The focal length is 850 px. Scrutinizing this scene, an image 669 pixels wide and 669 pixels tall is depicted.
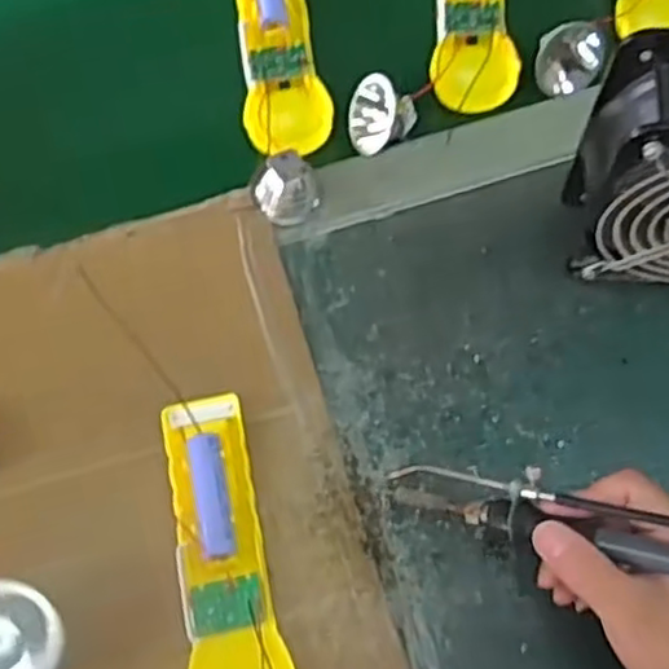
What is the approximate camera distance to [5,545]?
45.1cm

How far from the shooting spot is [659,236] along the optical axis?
438 mm

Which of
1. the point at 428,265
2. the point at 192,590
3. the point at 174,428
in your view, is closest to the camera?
the point at 192,590

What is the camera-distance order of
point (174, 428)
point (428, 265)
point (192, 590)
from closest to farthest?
point (192, 590)
point (174, 428)
point (428, 265)

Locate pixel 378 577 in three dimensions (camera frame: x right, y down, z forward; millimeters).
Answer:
(23, 127, 434)

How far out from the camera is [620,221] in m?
0.434

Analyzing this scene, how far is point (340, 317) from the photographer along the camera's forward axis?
494 millimetres

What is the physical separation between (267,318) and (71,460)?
0.439 ft

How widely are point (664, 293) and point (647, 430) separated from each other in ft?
0.273

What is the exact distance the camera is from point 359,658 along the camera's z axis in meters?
0.416

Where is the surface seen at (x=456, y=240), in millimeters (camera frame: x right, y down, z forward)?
(72, -54, 510)

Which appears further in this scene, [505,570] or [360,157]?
[360,157]

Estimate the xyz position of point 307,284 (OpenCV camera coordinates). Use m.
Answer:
(-0.015, -0.028, 0.502)

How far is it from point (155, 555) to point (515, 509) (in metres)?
0.197

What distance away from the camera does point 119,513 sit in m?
0.465

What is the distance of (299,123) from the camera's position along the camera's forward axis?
53.2 cm

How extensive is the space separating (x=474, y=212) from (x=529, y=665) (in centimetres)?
25.9

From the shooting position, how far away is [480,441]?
1.519ft

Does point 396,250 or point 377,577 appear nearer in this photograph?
point 377,577

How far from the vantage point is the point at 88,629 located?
0.444 metres

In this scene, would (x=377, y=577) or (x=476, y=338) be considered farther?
(x=476, y=338)

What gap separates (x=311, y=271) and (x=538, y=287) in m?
0.132

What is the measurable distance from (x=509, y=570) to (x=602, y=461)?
8.0 centimetres
